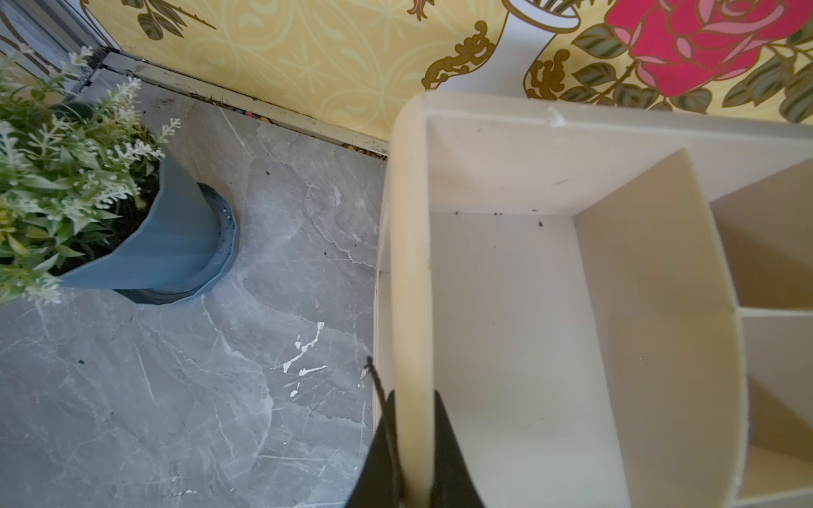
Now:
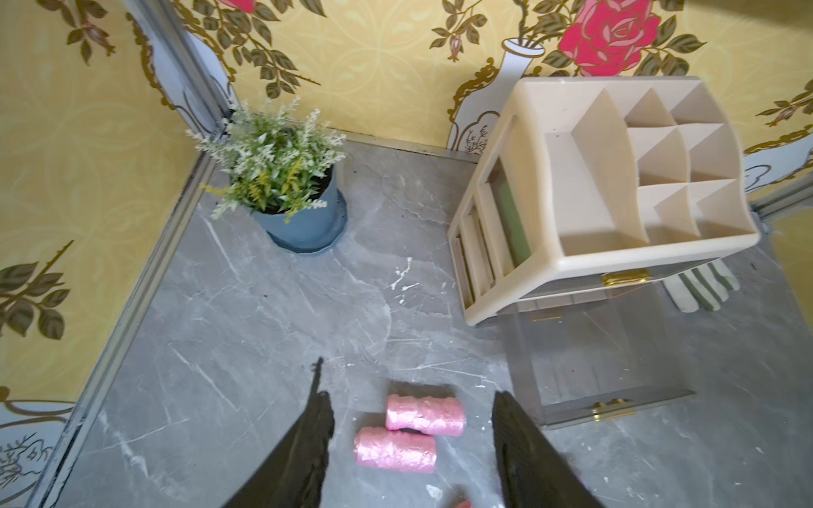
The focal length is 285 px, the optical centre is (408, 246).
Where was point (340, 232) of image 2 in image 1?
[222, 269]
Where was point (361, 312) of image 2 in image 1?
[227, 405]
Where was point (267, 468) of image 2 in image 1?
on the gripper
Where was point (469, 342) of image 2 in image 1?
hidden
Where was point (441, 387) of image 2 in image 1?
out of view
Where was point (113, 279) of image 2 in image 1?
out of view
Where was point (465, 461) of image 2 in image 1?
out of view
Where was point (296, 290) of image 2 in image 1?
[133, 357]
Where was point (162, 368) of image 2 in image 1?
out of view
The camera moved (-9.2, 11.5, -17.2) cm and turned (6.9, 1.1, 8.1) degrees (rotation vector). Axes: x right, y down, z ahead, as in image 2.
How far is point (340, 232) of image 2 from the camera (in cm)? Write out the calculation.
In image 1: (222, 269)
Lens distortion: small
Without the rotation = (222, 269) rotated by (-6.9, -1.1, -8.1) degrees = (217, 332)
Parallax in x = 217 - 340 = -123 px
Pixels from centre = 217 - 408 = -191 px
Depth = (focal length × move right - pixels from centre × move ahead) / parallax = (285 × (-9.2) - (-191) × (-17.2)) / (-123) = (-2622 - 3285.2) / (-123) = -5907.2 / (-123) = 48.0 cm
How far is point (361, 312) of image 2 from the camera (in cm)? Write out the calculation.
In image 1: (227, 405)
Lens distortion: small, but non-square pixels can throw off triangulation
Depth by eye ≈ 43.7 cm
